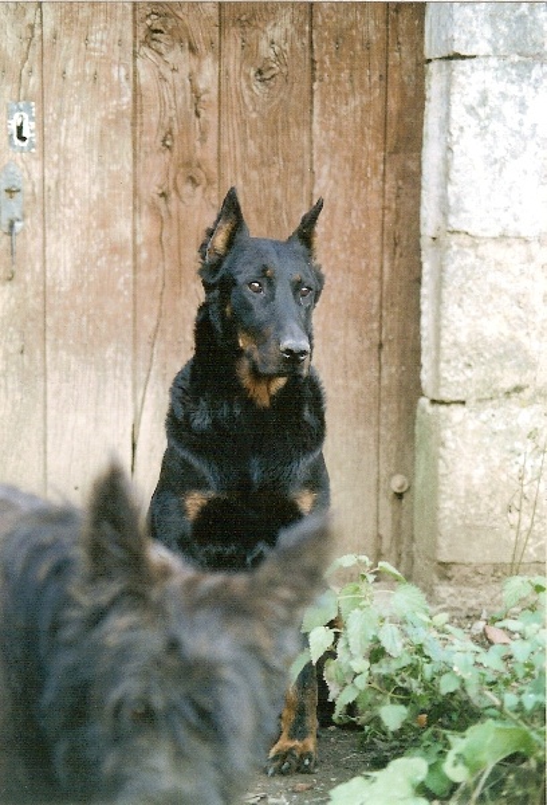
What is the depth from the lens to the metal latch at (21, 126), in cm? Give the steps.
Edge pixels: (20, 101), (21, 151)
True span across the line of sight ≈ 20.0 cm
Span in the image = sqrt((21 - 20)^2 + (151 - 101)^2) = 50 px
Focal length ≈ 1220 px
Distance from the camera = focal length * true span / span in the image = 1220 * 20.0 / 50 = 488.0 cm
